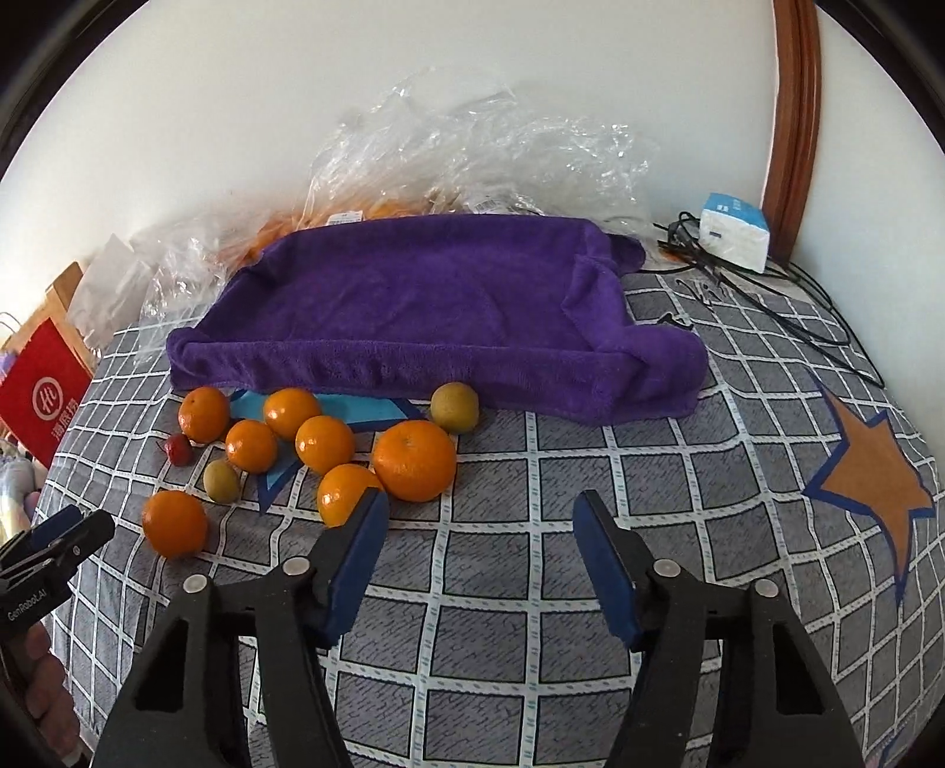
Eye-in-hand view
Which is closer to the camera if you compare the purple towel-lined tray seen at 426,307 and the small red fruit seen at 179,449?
The small red fruit is closer to the camera.
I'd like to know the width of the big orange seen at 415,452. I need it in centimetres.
4.1 cm or so.
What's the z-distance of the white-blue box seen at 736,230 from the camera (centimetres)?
It's roughly 30.1 cm from the lens.
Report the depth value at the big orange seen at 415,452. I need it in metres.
Close to 0.162 m.
